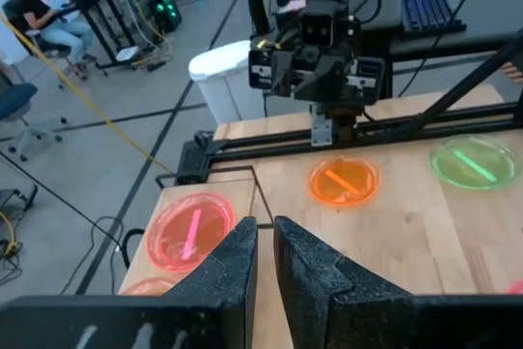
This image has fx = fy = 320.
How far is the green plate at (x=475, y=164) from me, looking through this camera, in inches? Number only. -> 24.7
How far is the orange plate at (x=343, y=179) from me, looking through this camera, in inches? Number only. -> 27.7
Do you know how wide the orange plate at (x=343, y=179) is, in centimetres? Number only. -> 14.9
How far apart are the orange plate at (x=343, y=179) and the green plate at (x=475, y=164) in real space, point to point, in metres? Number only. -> 0.257
